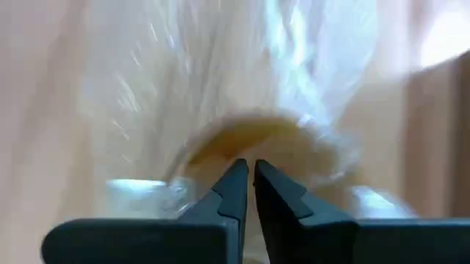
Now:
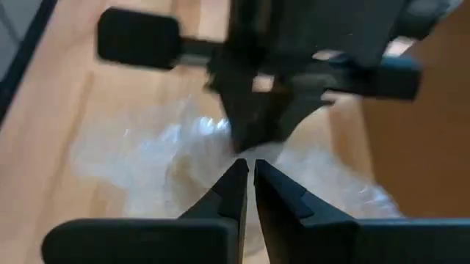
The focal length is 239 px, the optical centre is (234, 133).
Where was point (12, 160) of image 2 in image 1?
[17, 92]
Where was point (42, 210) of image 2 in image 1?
[47, 156]
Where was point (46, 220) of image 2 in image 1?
[52, 168]
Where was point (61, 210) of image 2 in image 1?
[68, 160]
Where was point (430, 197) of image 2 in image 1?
out of view
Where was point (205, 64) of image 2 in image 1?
moved
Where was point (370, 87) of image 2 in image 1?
moved
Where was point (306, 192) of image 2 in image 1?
on the gripper
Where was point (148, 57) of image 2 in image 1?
moved
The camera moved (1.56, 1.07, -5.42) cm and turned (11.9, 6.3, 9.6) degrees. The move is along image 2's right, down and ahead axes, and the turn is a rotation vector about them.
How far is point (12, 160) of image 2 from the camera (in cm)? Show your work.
In image 1: (17, 92)
Lens distortion: small
With the camera's turn undone = (17, 92) rotated by (-11.9, -6.3, -9.6) degrees = (-37, 183)
Parallax in x = -37 - 12 = -49 px
Pixels from centre = -37 - 234 = -271 px
Depth = (focal length * move right - pixels from centre * move ahead) / parallax = (239 * 1.56 - (-271) * (-5.42)) / (-49) = (372.84 - 1468.82) / (-49) = -1095.98 / (-49) = 22.4 cm
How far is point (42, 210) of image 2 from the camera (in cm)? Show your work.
In image 1: (47, 156)
Lens distortion: small
With the camera's turn undone = (47, 156) rotated by (-11.9, -6.3, -9.6) degrees = (-1, 252)
Parallax in x = -1 - 42 = -43 px
Pixels from centre = -1 - 234 = -235 px
Depth = (focal length * move right - pixels from centre * move ahead) / parallax = (239 * 1.56 - (-235) * (-5.42)) / (-43) = (372.84 - 1273.7) / (-43) = -900.86 / (-43) = 21.0 cm
